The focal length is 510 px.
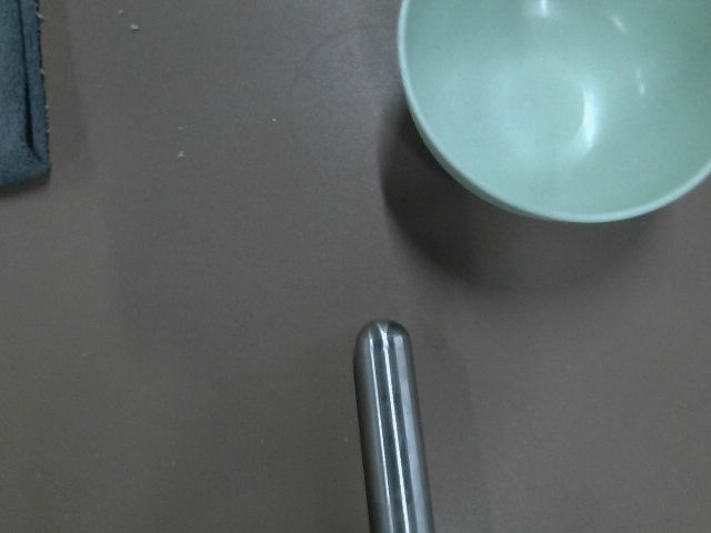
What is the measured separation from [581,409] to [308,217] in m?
0.153

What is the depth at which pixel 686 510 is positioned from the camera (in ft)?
0.751

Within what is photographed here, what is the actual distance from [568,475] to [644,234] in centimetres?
11.7

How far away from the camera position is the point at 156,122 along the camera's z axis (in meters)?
0.243

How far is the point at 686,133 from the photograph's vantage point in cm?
20.6

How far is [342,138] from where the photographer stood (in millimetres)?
244

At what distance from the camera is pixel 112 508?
0.226 metres

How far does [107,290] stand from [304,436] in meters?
0.112

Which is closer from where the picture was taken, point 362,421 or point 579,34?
point 362,421

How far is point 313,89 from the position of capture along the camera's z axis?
246mm

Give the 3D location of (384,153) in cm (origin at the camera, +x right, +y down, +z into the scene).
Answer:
(1.3, -5.3, 24.3)

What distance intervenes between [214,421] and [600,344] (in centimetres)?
17.9

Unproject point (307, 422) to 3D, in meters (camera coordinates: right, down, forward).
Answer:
(-0.022, 0.071, 0.231)

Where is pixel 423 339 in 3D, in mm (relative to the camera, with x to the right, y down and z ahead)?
(31, 34, 235)

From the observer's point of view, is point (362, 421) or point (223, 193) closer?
point (362, 421)

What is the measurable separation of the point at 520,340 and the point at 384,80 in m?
0.138

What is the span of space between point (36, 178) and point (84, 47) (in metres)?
0.068

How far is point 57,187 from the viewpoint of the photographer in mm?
240

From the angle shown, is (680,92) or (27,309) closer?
(680,92)

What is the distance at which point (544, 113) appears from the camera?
242 millimetres

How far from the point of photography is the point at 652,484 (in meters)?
0.230
